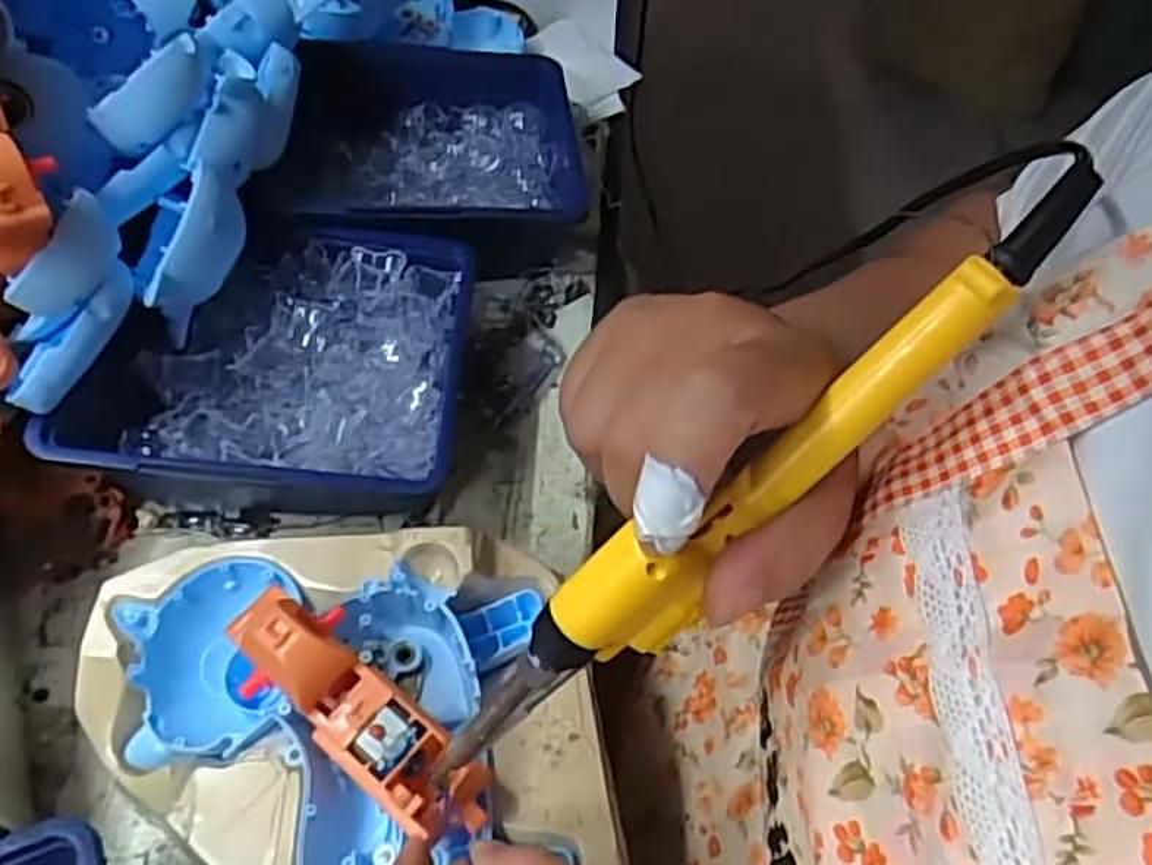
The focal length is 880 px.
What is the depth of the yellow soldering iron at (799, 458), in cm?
23.7
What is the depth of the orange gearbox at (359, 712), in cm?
28.7
